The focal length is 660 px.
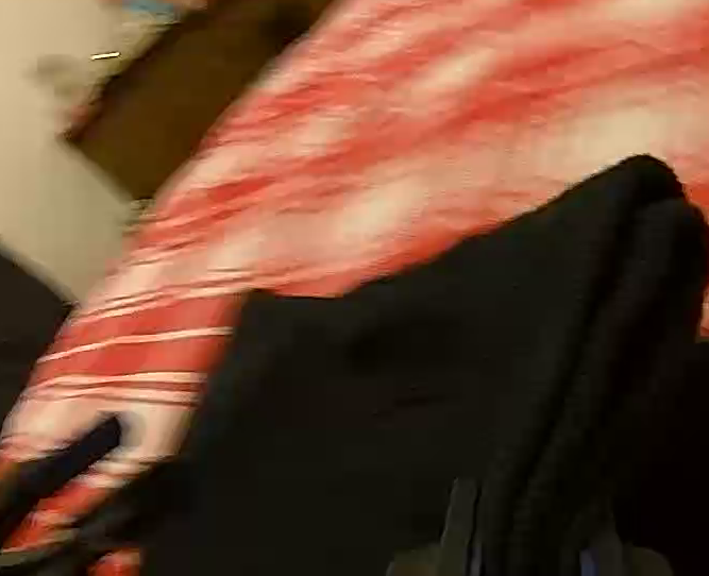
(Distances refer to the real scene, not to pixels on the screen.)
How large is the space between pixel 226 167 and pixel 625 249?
2.207 feet

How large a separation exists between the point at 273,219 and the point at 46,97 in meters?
2.436

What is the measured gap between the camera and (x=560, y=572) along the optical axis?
9.1cm

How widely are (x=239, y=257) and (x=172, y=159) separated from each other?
1.954m

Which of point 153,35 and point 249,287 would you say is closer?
point 249,287

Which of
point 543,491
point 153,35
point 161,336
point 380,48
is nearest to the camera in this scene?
point 543,491

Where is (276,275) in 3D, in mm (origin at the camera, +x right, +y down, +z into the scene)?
(-55, -9, 458)

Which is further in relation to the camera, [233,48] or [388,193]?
[233,48]

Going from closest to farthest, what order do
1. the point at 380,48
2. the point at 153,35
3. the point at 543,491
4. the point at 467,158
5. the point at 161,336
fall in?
the point at 543,491 → the point at 467,158 → the point at 161,336 → the point at 380,48 → the point at 153,35

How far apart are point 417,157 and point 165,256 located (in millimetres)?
329

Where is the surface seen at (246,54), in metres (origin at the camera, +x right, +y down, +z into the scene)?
(-0.441, -0.869, 2.365)

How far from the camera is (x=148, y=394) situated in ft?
1.539

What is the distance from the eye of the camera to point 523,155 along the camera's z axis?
0.343 metres

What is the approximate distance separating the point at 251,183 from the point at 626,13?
15.59 inches

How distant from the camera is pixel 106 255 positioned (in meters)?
2.617

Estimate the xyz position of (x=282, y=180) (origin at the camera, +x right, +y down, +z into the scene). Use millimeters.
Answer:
(-69, -98, 601)

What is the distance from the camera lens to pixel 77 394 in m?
0.559

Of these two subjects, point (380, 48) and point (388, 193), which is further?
point (380, 48)

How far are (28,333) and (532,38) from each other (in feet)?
6.980

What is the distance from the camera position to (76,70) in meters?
2.570

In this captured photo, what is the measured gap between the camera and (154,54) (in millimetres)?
2175

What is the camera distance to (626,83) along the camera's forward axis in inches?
12.96

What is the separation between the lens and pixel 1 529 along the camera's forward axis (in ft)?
0.745
